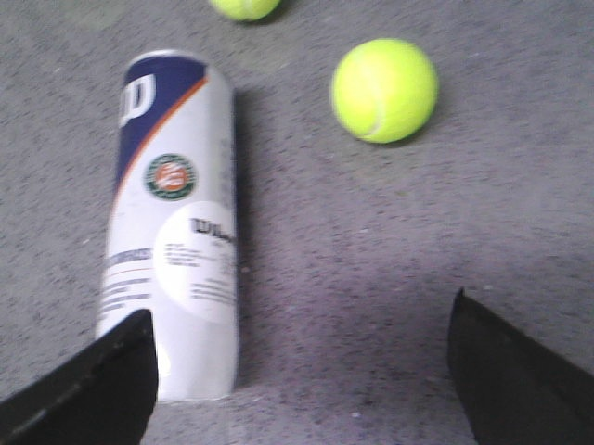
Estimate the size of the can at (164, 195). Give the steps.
True span: about 19.9 cm
Endpoints: (162, 50), (168, 399)
Span in the image = sqrt((168 - 162)^2 + (399 - 50)^2) = 349 px
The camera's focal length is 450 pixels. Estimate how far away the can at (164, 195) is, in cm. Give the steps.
Depth = focal length * true span / span in the image = 450 * 19.9 / 349 = 25.7 cm
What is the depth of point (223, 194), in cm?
26.8
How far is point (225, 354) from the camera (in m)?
0.24
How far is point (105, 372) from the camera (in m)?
0.09
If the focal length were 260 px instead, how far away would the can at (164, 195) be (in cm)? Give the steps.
Depth = focal length * true span / span in the image = 260 * 19.9 / 349 = 14.8 cm
